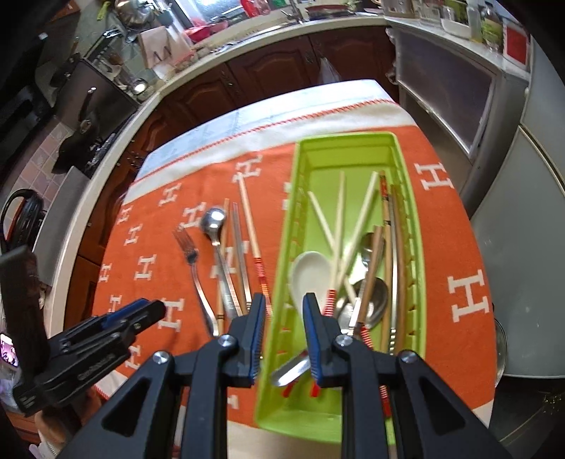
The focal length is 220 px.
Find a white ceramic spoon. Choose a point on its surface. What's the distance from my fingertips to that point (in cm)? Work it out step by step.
Where the fingertips would meet: at (285, 302), depth ≈ 12.9 cm
White ceramic spoon: at (309, 273), depth ≈ 19.2 cm
Forward = object depth − fingertip depth = 19.2 − 12.9 = 6.3 cm
Right of the fingertips ≈ 2.2 cm
Down from the fingertips ≈ -0.9 cm
Total distance = √(forward² + right² + down²) = √(6.3² + 2.2² + (-0.9)²) = 6.7 cm
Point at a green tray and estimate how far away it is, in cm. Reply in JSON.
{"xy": [282, 268], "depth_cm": 17.8}
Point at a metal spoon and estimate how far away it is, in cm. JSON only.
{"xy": [213, 220], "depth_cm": 27.9}
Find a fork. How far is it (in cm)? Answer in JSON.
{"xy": [194, 268], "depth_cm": 26.9}
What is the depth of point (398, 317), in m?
0.16
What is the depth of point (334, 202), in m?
0.24
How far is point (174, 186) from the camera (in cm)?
38.0
